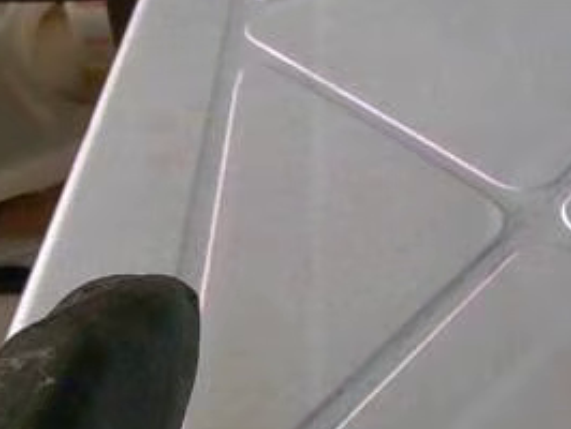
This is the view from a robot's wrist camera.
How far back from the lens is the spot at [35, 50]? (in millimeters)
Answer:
1095 mm.
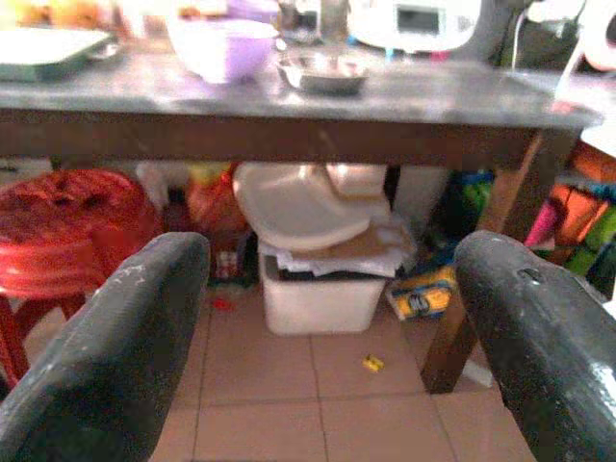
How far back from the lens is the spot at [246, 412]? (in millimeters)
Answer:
907 mm.
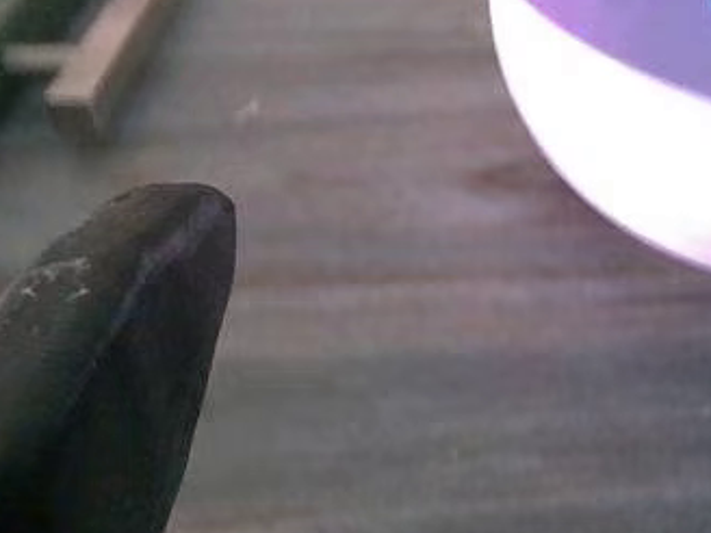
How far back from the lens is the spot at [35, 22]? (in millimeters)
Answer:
255 mm.
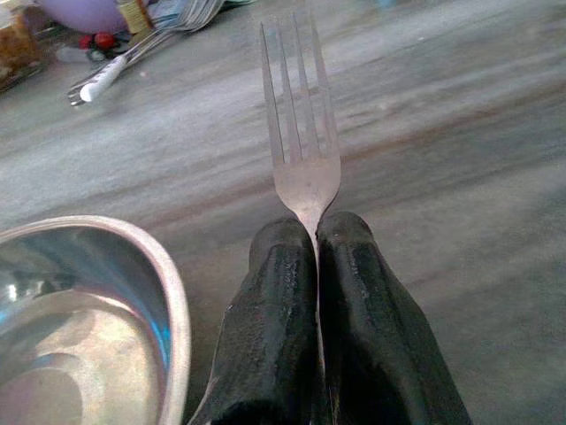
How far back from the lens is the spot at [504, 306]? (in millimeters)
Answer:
99 mm.
